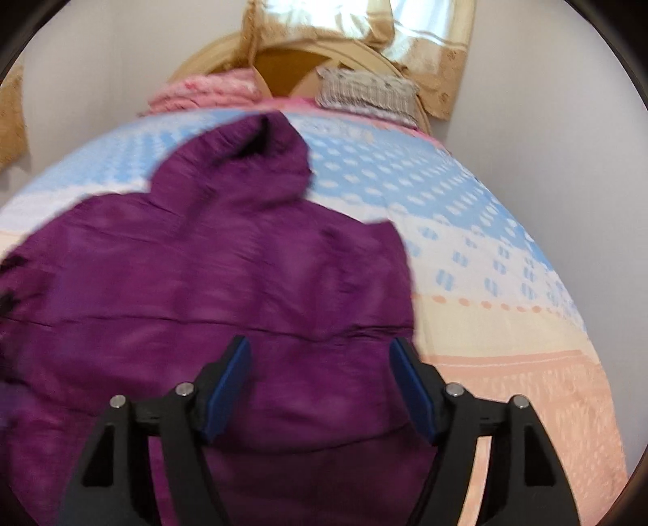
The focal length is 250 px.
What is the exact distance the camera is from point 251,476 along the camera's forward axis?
91 mm

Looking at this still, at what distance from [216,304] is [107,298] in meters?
0.099

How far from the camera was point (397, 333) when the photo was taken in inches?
6.14

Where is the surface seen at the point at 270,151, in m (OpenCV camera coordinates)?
(-0.074, -0.200, 0.357)

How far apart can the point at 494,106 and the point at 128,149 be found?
6.484 feet

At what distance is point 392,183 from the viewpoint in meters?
0.417

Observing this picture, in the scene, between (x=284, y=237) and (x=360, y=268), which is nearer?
(x=360, y=268)

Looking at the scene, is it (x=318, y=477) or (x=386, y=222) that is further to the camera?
(x=386, y=222)

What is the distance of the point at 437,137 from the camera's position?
134.3 centimetres

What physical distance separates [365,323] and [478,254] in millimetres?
246

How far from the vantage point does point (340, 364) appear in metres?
0.142

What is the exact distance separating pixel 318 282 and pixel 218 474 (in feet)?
0.482

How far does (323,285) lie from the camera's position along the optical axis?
18.7 centimetres

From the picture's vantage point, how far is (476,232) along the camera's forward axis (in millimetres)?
343

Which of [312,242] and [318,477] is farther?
[312,242]

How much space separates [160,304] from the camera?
0.157 m

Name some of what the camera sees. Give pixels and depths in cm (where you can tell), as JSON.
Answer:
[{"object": "bed sheet", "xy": [486, 251], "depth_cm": 30.6}, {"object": "wooden headboard", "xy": [284, 61]}, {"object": "purple hooded puffer jacket", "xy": [227, 283], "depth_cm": 18.0}, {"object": "striped pillow", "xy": [369, 91], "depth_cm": 104.0}]

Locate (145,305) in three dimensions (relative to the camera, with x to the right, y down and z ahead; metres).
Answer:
(-0.128, 0.022, 0.153)
